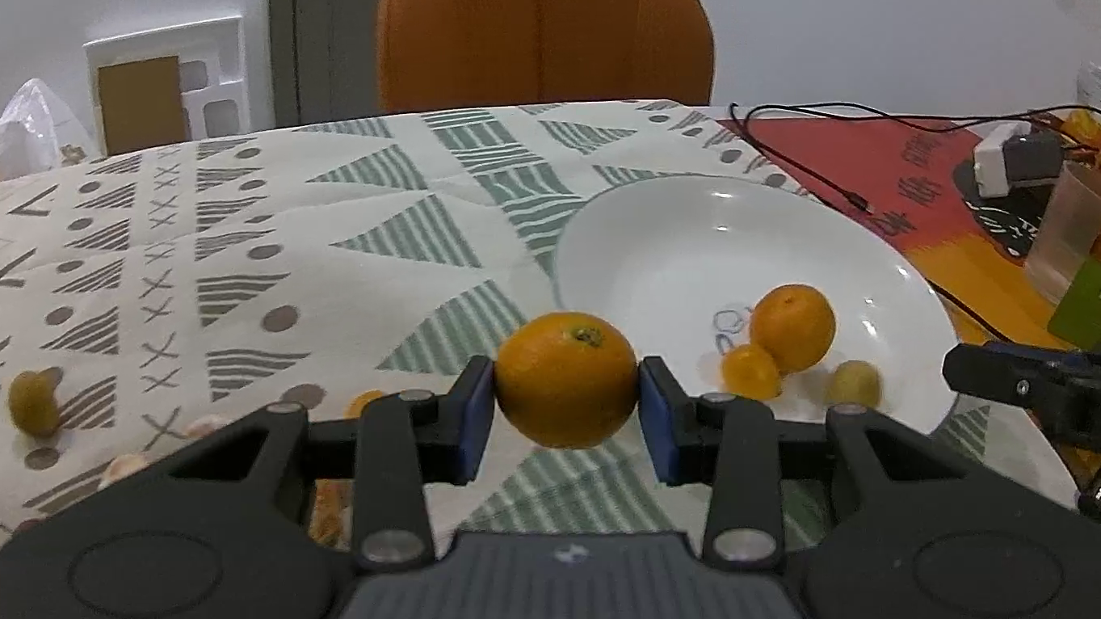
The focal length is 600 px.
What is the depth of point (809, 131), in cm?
56.8
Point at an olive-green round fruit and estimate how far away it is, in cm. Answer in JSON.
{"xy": [856, 382], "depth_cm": 23.8}
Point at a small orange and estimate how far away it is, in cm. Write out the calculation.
Location: (565, 372)
Edge pixels: (495, 380), (636, 380)
Size in the image = 636 - 495 = 141 px
Physical size ~ 3.3 cm
Depth = focal length * physical size / size in the image = 600 * 3.3 / 141 = 14.0 cm
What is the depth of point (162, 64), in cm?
124.4
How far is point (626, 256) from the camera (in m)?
0.308
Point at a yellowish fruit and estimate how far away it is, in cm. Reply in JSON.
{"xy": [748, 372], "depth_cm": 24.6}
